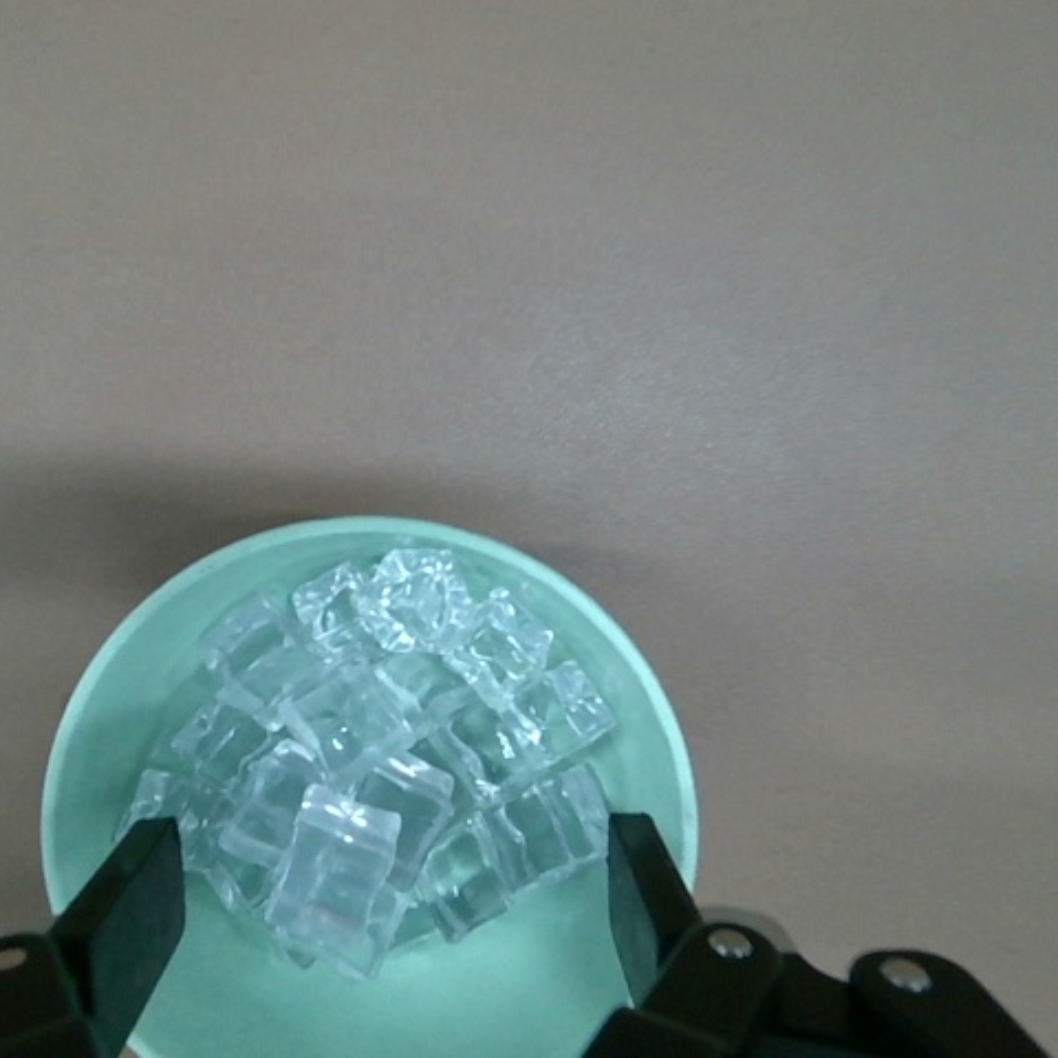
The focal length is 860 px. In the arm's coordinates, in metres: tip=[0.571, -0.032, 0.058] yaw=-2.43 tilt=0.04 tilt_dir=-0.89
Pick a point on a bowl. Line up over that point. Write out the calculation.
Bowl: at (102, 695)
Spot straight below the gripper: (402, 782)
Error right in the picture ≈ -0.062 m
Error up in the picture ≈ 0.026 m
Picture right, in the arm's axes = (cos(yaw), sin(yaw)) = (cos(-2.43), sin(-2.43)) = (-0.757, -0.653)
Picture up, in the arm's axes = (-sin(yaw), cos(yaw)) = (0.653, -0.757)
Move = error right × picture right + error up × picture up = -0.062 × (-0.757, -0.653) + 0.026 × (0.653, -0.757) = (0.064, 0.021) m
Goal = tip + move = (0.571, -0.032) + (0.064, 0.021) = (0.635, -0.011) m
Distance to move = √(0.064² + 0.021²) = 0.067 m
Lined up before moving (within 0.02 m)? 0.067 ≥ 0.02, so no
